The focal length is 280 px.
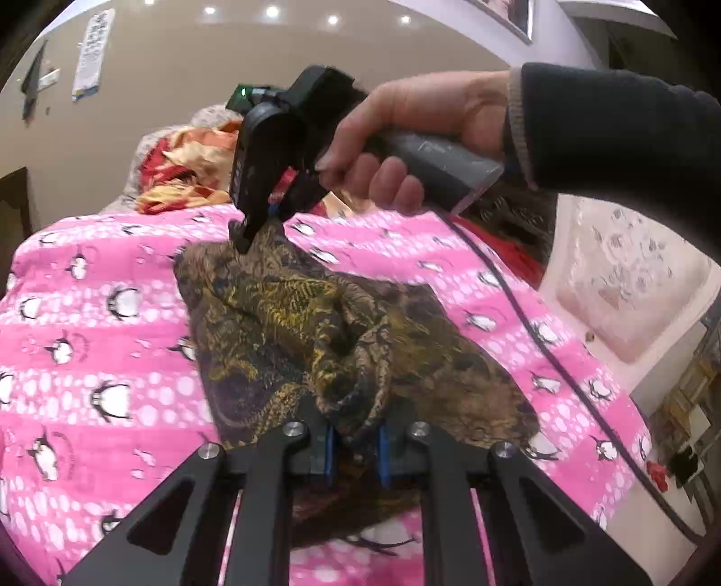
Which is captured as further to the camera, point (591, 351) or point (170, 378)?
point (591, 351)

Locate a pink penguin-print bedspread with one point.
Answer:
(90, 361)

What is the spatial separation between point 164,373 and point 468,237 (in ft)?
2.128

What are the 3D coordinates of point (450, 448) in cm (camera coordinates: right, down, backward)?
(2.7, 4.2, -6.7)

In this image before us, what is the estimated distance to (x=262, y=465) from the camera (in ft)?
0.198

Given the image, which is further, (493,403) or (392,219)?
(392,219)

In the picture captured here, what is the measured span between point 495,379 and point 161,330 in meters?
0.370

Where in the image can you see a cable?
[517, 307]

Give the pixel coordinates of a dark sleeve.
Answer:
(622, 131)

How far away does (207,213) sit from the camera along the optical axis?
432 millimetres

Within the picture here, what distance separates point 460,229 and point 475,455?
66.5 centimetres

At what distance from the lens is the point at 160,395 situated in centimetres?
19.7

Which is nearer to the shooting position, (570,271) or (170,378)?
(170,378)

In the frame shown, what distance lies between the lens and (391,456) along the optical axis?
71mm

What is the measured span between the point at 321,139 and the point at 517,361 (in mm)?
352

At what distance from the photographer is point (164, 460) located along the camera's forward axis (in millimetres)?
149

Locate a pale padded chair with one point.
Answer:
[631, 289]

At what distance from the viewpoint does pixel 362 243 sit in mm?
506

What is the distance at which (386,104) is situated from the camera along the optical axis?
5.19 inches

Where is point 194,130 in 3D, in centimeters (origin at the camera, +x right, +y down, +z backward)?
(-46.3, -48.3, -57.7)

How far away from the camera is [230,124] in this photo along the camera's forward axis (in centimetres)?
67.7
